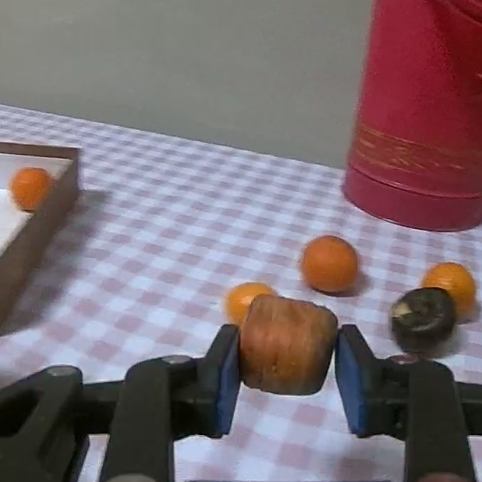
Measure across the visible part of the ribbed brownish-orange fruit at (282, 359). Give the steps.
Actual size ≈ 2.6 cm
Endpoints: (276, 394), (294, 299)
Size in the image = √((294 − 276)² + (394 − 299)²) = 97 px
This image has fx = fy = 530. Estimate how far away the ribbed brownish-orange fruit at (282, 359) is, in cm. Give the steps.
Depth = focal length × actual size / size in the image = 530 × 2.6 / 97 = 14.2 cm
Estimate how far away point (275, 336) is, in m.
0.134
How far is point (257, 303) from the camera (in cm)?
14.2
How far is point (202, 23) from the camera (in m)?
0.633
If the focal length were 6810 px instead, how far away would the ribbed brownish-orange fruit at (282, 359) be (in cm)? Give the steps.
Depth = focal length × actual size / size in the image = 6810 × 2.6 / 97 = 182.5 cm
